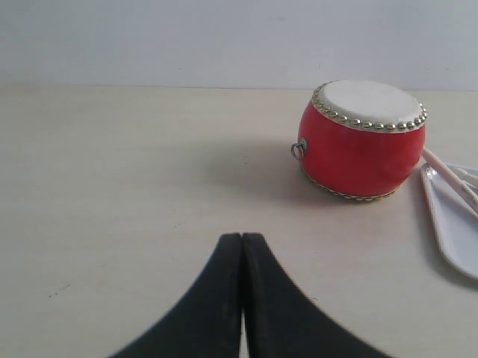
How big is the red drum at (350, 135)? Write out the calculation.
True span ≈ 13.3 cm
Opposite edges: (302, 119), (418, 159)
Span in the image = √((418 - 302)² + (159 - 119)²) = 123 px
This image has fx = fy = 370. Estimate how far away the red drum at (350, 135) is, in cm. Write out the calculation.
Distance = focal length · true span / span in the image = 370 · 13.3 / 123 = 40.0 cm
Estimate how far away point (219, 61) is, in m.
0.655
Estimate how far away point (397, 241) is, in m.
0.378
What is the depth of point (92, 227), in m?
0.370
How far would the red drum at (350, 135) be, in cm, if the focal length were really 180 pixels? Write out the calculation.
Distance = focal length · true span / span in the image = 180 · 13.3 / 123 = 19.5 cm
